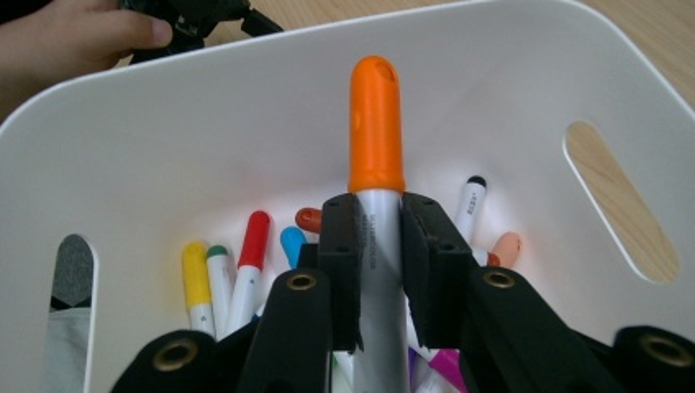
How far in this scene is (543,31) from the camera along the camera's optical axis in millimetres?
171

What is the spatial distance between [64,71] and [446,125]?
0.840 feet

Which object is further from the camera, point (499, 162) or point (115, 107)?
point (499, 162)

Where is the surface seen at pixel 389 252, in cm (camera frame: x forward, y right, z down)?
(9.4, 1.1, 1.5)

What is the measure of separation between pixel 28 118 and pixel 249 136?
0.325 ft

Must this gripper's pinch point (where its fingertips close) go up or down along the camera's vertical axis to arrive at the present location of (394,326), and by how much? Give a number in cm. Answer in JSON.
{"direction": "down", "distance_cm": 2.6}

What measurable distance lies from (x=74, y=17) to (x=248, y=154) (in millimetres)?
143

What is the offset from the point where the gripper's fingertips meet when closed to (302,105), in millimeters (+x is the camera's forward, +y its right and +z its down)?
(88, -34, -58)

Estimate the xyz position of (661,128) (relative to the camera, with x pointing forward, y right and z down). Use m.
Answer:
(0.137, 0.122, -0.026)

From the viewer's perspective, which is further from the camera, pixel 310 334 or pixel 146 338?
pixel 146 338

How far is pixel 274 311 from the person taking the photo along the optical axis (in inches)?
2.41

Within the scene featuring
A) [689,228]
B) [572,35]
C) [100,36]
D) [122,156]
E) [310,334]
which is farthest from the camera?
[100,36]

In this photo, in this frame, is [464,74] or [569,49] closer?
[569,49]

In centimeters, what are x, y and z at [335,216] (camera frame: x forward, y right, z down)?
(8.9, -0.3, 0.5)

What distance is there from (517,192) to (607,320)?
0.297 ft

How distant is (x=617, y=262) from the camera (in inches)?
6.68

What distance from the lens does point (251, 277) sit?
0.23 metres

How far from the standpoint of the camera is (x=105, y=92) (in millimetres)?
162

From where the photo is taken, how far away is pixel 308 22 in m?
0.37

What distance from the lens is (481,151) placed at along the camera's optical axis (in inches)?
9.80

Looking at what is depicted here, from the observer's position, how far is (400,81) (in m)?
0.20

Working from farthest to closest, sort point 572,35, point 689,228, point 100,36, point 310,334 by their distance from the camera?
point 100,36, point 572,35, point 689,228, point 310,334

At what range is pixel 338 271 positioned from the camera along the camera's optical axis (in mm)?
73

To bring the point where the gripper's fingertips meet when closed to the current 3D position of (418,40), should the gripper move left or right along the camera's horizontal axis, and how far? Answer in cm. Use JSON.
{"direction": "right", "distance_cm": 2.7}

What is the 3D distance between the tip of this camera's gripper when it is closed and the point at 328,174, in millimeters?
149

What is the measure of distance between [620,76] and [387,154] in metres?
0.12

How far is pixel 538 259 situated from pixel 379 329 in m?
0.19
